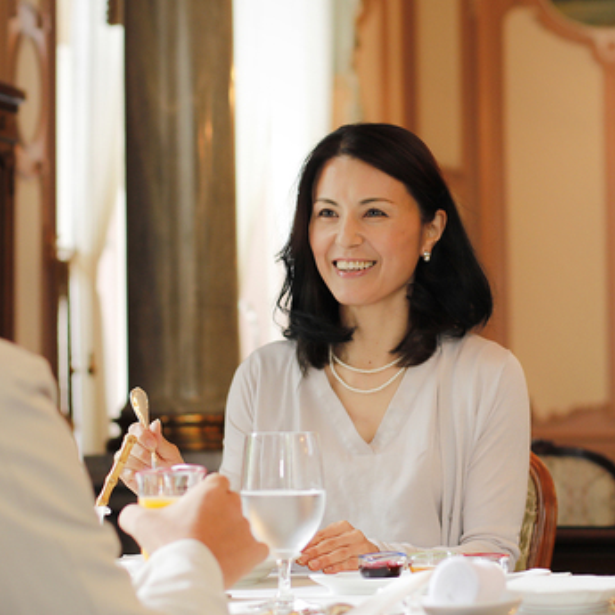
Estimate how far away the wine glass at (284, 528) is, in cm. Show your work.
Edge pixels: (282, 431), (282, 612)
True size ≈ 16.6 cm
Size in the image = 612 - 431 = 181 px
Focal length ≈ 1540 px
Distance from the camera = focal length · true size / size in the image = 1540 · 16.6 / 181 = 141.2 cm
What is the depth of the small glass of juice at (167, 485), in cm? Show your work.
Edge pixels: (138, 485), (207, 473)
True size ≈ 7.0 cm
Size in the image = √((207 - 138)² + (485 - 473)²) = 70 px
Distance from the camera = focal length · true size / size in the image = 1540 · 7.0 / 70 = 154.0 cm
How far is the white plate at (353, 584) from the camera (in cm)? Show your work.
Edge pixels: (309, 577), (397, 577)
True size ≈ 9.6 cm
Size in the image = 397 - 309 = 88 px
Distance from the camera = focal length · true size / size in the image = 1540 · 9.6 / 88 = 168.0 cm
